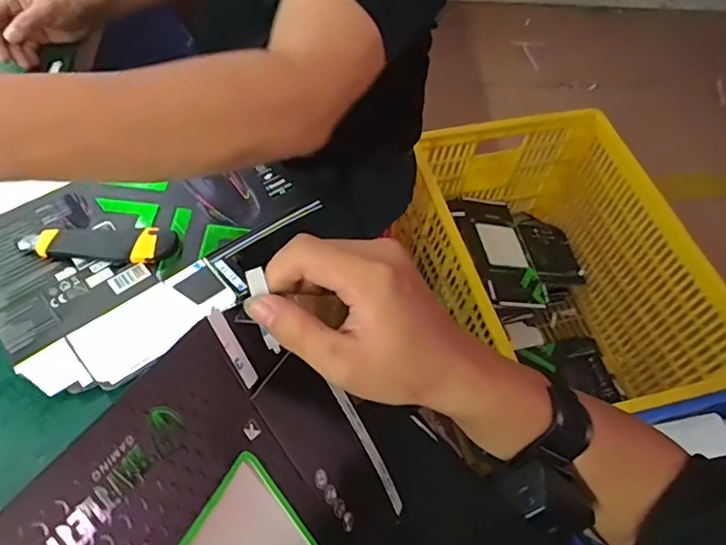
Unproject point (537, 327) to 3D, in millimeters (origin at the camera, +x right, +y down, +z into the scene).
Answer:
(474, 149, 1548)

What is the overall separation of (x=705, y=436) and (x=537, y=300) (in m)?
0.47

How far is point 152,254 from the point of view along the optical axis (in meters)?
0.59

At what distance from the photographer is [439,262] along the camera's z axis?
4.112 ft

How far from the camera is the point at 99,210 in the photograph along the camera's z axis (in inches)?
24.94

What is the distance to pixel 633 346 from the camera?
1.43m

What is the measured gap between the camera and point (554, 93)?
232.5 centimetres

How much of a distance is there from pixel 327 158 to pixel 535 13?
2.08m

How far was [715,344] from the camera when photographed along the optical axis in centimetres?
117.5

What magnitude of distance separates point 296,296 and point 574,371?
126.2 cm

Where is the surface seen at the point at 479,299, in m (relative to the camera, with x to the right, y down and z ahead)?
(0.214, 0.049, 1.042)

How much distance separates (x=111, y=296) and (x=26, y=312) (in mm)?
81

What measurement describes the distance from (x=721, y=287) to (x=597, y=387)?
0.43m

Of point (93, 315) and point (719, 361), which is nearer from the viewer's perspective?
point (93, 315)

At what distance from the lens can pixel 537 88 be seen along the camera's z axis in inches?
89.32

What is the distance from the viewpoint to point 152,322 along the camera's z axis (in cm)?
55.8

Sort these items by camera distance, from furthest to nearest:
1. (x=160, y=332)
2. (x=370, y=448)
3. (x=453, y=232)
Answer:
(x=453, y=232) > (x=160, y=332) > (x=370, y=448)

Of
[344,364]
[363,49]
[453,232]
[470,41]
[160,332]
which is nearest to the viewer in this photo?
[344,364]

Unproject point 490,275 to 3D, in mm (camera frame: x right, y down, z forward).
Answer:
(306, 7, 1362)

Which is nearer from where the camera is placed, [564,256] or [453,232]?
[453,232]

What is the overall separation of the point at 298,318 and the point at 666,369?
1296 millimetres

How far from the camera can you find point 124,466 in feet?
0.75

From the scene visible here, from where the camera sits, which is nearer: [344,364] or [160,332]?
[344,364]
